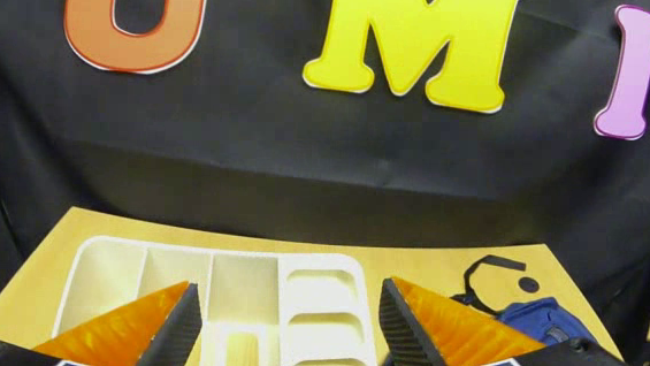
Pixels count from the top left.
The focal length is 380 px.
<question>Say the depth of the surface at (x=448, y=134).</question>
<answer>Approx. 57.7 centimeters</answer>
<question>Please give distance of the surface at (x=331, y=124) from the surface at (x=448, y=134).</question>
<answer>Approx. 19.5 centimeters</answer>
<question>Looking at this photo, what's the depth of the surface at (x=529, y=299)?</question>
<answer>Approx. 60.6 centimeters</answer>
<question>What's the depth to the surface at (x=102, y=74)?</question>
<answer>Approx. 48.0 centimeters</answer>
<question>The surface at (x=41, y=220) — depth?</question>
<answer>Approx. 66.2 centimeters</answer>
